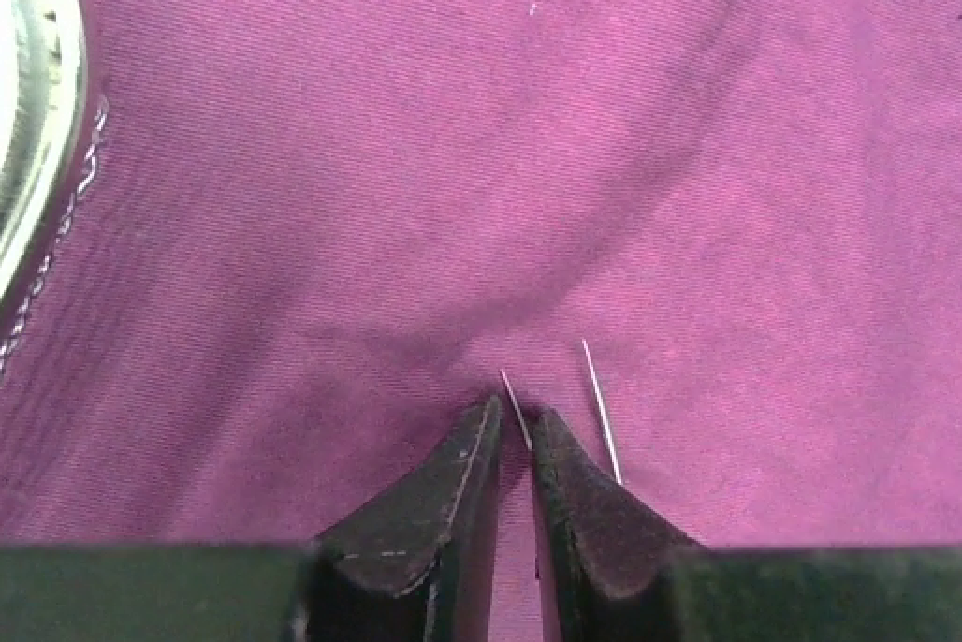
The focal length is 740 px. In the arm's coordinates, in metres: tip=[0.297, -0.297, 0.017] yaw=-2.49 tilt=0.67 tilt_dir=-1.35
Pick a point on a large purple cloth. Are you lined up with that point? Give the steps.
Large purple cloth: at (773, 135)
Spot straight below the gripper: (512, 420)
Gap right in the image ~ 0.055 m
Gap up in the image ~ 0.056 m
Image right, in the arm's axes = (cos(yaw), sin(yaw)) = (cos(-2.49), sin(-2.49)) = (-0.795, -0.606)
Image up, in the arm's axes = (-sin(yaw), cos(yaw)) = (0.606, -0.795)
Move = gap right * image right + gap up * image up = 0.055 * (-0.795, -0.606) + 0.056 * (0.606, -0.795) = (-0.010, -0.078) m
Goal = tip + move = (0.297, -0.297) + (-0.010, -0.078) = (0.287, -0.375) m
Distance to move = sqrt((-0.010)**2 + (-0.078)**2) = 0.079 m
Lined up (within 0.02 m)? 0.079 >= 0.02, so no
